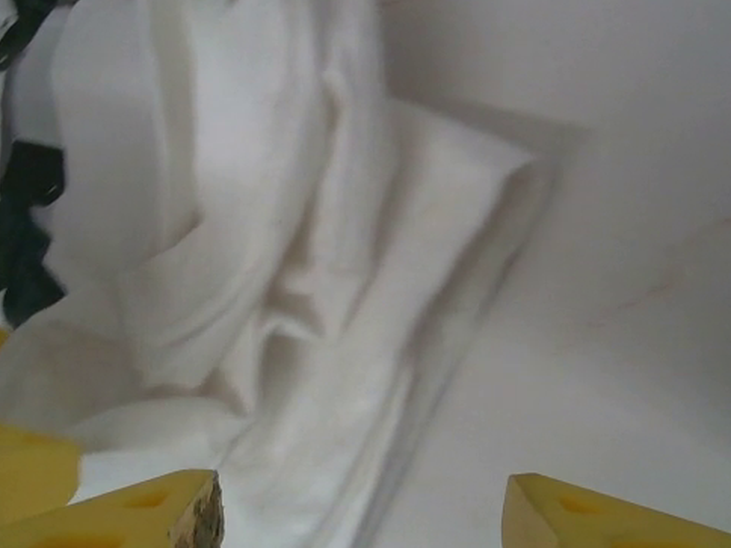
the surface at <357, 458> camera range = 17.7 centimetres.
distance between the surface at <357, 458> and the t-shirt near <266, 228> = 7.3 centimetres.
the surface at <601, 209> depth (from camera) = 15.2 centimetres.
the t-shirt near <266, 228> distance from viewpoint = 16.6 centimetres.
